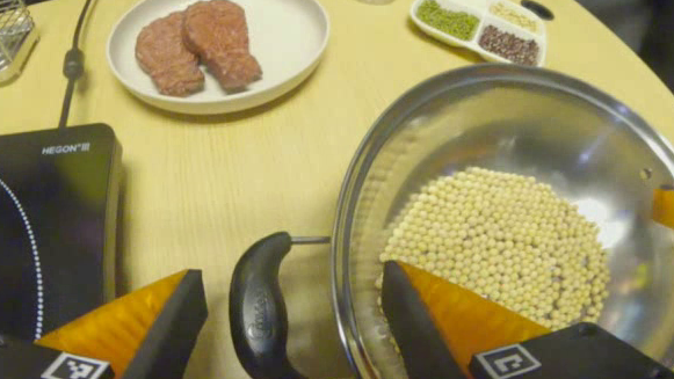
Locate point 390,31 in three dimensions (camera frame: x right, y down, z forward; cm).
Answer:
(6.5, -19.6, 37.9)

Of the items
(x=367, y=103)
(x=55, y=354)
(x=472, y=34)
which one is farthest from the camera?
(x=472, y=34)

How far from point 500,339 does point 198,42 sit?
0.328 metres

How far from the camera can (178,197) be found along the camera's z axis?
0.814 ft

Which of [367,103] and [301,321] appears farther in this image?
[367,103]

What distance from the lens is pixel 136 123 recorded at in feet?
0.900

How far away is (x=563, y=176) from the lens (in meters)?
0.262

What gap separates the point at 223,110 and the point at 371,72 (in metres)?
0.152

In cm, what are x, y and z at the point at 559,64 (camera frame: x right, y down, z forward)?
(28.8, -15.6, 38.3)

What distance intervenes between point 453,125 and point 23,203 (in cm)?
28.2

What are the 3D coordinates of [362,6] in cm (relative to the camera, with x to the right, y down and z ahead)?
(3.8, -25.0, 40.1)

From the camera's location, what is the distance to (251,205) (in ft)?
0.836

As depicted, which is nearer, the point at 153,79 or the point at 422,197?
the point at 422,197

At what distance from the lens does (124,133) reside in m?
0.267

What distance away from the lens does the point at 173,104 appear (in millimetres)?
263

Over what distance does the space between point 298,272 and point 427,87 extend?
0.152 meters

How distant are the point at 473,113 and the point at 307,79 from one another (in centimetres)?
16.0

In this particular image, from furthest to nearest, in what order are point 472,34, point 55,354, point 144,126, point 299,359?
point 472,34
point 144,126
point 299,359
point 55,354

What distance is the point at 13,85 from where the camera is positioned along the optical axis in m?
0.273

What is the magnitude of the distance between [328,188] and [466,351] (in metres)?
0.189

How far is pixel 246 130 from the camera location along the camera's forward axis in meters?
0.287

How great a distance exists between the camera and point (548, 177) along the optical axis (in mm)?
266

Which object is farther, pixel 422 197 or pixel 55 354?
pixel 422 197
